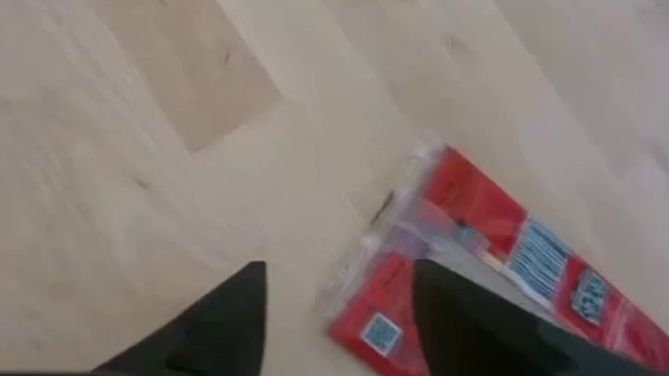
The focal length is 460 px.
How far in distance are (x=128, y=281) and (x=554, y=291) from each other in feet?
0.600

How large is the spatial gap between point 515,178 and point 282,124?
0.119 metres

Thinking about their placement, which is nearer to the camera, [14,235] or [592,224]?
[14,235]

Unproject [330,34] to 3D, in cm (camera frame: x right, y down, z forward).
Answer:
(-0.2, -7.0, 21.2)

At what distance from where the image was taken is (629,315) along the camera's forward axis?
234 millimetres

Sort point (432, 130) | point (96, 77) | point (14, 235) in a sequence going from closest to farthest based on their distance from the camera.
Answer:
point (14, 235) < point (96, 77) < point (432, 130)

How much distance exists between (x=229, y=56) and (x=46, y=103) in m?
0.073

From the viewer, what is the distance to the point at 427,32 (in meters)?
0.235

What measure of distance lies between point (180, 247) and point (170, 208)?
0.015 m

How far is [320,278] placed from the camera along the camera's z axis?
0.182 m

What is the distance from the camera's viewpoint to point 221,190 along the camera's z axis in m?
0.175

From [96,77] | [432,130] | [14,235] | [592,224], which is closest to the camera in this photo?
[14,235]

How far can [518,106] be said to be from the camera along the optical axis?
246mm

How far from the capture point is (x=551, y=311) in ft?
0.692

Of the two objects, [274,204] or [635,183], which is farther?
[635,183]

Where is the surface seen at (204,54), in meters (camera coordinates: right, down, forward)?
(-0.054, -0.054, 0.186)

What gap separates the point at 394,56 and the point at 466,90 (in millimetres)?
41

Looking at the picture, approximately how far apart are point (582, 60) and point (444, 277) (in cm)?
23.2

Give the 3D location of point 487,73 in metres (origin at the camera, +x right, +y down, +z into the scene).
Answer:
(0.077, -0.058, 0.243)

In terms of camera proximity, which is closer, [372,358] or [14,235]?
[14,235]

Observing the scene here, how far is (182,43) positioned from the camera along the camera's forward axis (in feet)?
0.601

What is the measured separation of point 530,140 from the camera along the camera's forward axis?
0.799ft

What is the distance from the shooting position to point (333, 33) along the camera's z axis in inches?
8.38
